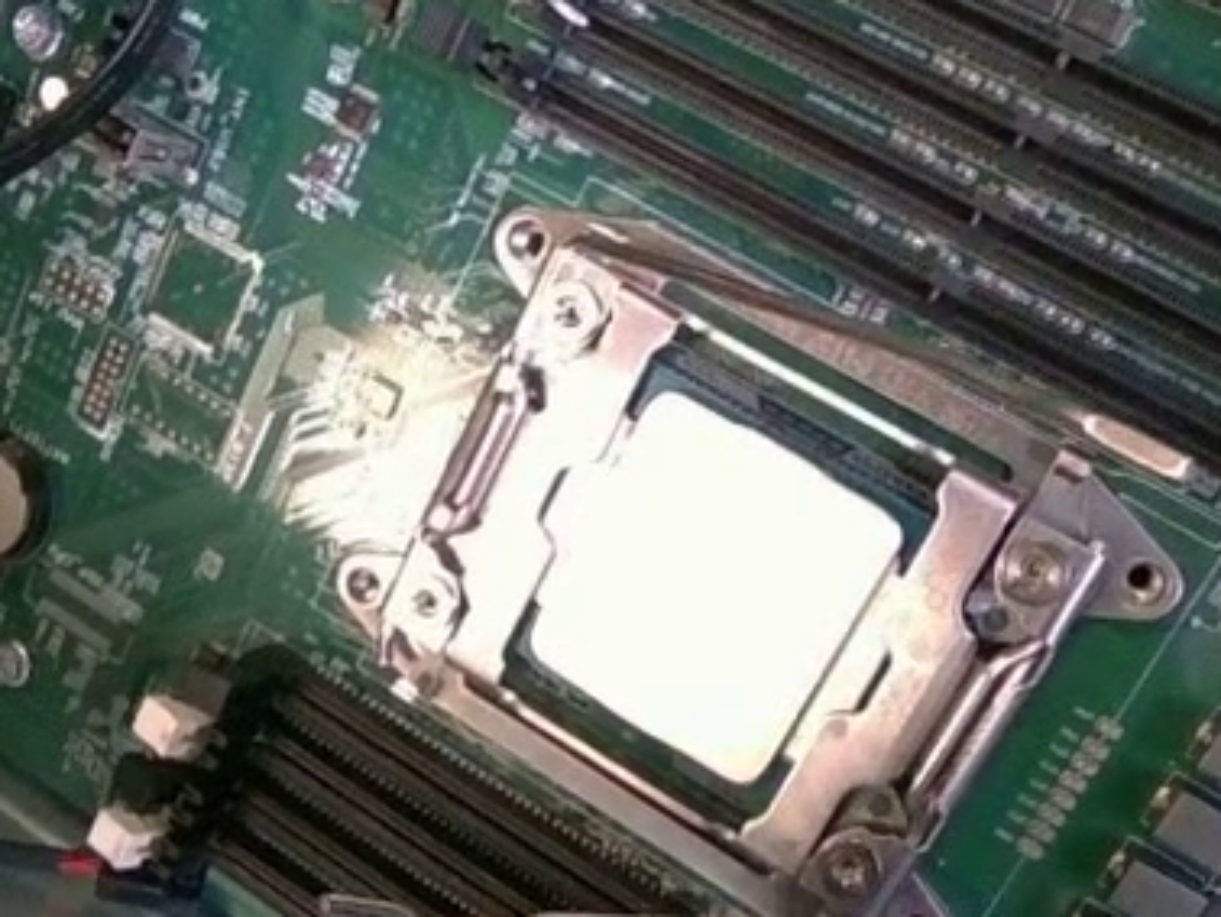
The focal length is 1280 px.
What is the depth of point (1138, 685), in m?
0.16
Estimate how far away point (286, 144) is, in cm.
18.6
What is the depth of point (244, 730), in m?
0.19
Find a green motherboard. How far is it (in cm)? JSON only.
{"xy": [221, 319], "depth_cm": 19.3}
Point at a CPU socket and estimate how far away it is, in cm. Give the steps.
Pixel: (759, 620)
Endpoints: (469, 416), (1000, 735)
Size in the image = √((1000 − 469)² + (735 − 416)²) = 619 px
Physical size ≈ 8.3 cm
Distance = focal length × physical size / size in the image = 1280 × 8.3 / 619 = 17.2 cm
